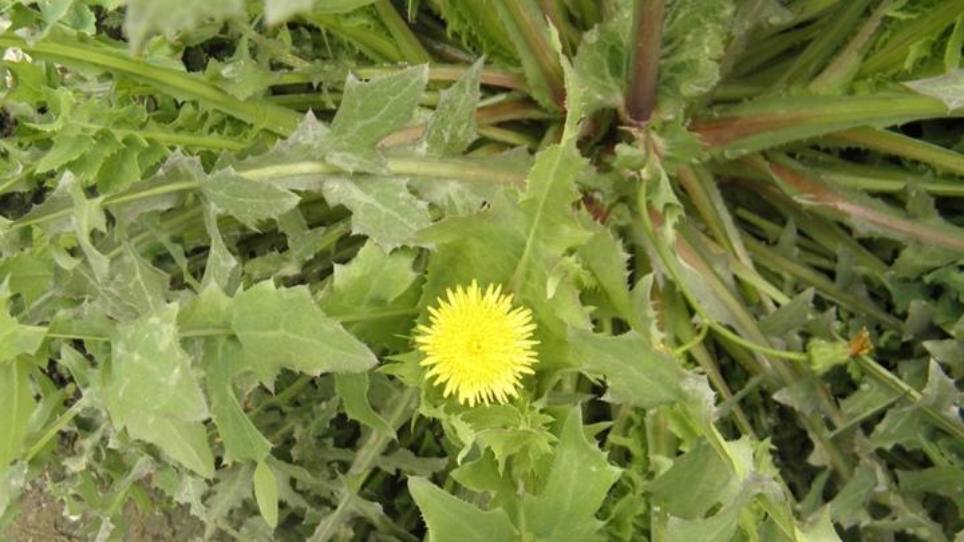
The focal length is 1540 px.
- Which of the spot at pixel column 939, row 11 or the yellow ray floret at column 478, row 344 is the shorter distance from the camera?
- the yellow ray floret at column 478, row 344
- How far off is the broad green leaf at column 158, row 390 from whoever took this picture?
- 29.9 cm
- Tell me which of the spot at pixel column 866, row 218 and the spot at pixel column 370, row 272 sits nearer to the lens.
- the spot at pixel column 370, row 272
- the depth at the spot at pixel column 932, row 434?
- 40.7 cm
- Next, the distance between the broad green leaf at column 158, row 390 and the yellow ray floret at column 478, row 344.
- 6.7 cm
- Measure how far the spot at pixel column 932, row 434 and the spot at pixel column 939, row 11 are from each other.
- 11.0 cm
